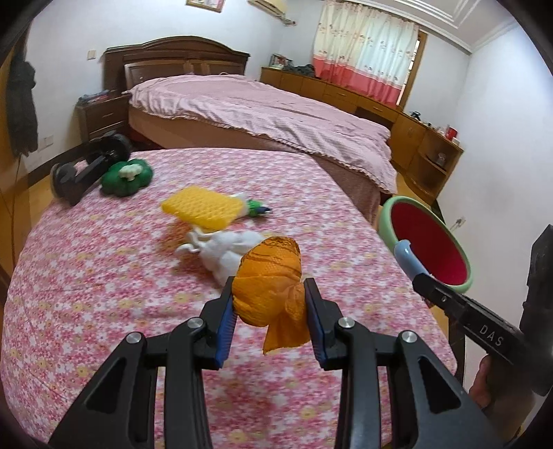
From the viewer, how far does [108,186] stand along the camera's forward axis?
253 mm

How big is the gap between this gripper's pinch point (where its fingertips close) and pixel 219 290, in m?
0.089

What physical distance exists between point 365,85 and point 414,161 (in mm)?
1457

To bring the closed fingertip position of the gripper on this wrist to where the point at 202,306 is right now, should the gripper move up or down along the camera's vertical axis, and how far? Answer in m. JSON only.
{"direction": "down", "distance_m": 0.037}

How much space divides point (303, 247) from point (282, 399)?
181mm

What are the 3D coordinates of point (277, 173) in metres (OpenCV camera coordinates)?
(0.007, -0.107, 0.401)

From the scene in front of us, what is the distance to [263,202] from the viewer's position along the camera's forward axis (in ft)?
1.041

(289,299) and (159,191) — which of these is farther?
(159,191)

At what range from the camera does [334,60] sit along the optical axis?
243.0cm

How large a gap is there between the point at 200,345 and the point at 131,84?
2.139 meters

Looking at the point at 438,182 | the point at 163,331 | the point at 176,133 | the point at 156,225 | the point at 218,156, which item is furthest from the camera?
the point at 438,182

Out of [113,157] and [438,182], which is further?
[438,182]

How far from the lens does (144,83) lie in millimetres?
1273

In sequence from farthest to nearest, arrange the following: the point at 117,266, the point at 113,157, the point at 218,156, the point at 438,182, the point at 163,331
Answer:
the point at 438,182, the point at 218,156, the point at 113,157, the point at 117,266, the point at 163,331

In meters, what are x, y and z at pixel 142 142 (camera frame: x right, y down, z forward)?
(-1.026, -0.673, 1.331)

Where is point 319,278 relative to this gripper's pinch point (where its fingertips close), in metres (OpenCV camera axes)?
(0.053, 0.023, 0.105)

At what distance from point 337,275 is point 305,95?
330.4 cm

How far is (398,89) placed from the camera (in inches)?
90.01

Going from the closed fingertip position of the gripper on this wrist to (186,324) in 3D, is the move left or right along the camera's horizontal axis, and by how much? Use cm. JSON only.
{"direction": "left", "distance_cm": 3.5}

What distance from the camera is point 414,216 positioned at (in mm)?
419

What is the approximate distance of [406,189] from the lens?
2.137 metres

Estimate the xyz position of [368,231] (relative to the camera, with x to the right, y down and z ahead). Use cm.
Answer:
(15.2, 0.5, 31.6)

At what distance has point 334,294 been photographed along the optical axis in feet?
0.726

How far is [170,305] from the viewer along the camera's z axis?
0.172 m

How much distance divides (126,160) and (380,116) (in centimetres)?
312.0

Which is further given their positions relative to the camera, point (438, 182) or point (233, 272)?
point (438, 182)

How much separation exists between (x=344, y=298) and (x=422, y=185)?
2.617 m
